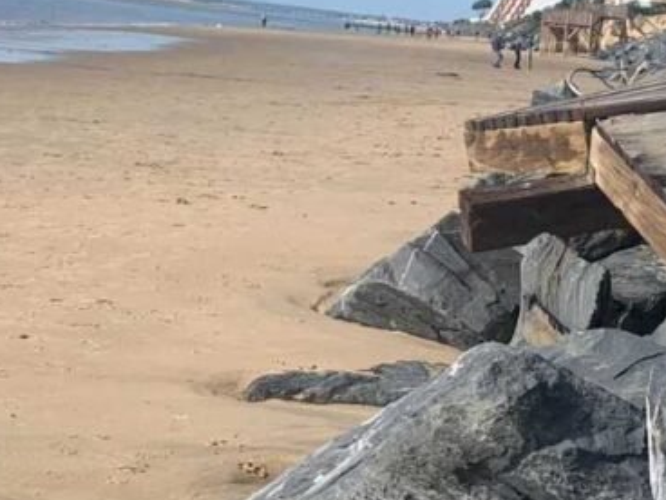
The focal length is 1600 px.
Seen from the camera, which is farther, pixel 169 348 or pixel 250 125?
pixel 250 125

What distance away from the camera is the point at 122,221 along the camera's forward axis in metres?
12.0

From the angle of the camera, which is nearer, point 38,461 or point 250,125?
point 38,461

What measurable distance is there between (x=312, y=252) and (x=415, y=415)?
23.5 ft

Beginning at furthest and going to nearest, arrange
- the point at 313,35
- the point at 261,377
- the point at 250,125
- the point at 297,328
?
the point at 313,35 > the point at 250,125 > the point at 297,328 > the point at 261,377

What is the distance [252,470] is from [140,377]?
5.54 ft

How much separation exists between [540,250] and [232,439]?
204 centimetres

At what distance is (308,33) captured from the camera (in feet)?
259

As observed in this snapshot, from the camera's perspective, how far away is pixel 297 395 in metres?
7.12

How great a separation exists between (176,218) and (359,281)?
11.7ft

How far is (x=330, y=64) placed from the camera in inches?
1745

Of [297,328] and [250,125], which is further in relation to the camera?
[250,125]

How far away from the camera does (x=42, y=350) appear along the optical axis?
794cm

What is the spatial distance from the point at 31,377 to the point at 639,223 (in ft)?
10.9

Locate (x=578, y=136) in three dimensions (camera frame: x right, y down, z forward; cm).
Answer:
(90, -42, 588)

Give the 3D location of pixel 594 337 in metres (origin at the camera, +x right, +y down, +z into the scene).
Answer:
(0.85, 0.28, 5.12)

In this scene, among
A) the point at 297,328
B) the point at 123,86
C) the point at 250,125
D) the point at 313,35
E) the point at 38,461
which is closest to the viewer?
the point at 38,461

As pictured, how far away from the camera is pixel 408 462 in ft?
12.8

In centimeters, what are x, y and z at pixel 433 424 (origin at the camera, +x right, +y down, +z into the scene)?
(25, 43, 390)

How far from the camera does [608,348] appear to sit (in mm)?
4975

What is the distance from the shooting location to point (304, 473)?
468cm

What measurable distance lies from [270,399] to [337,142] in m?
13.0

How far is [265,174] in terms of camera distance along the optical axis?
15.7 metres
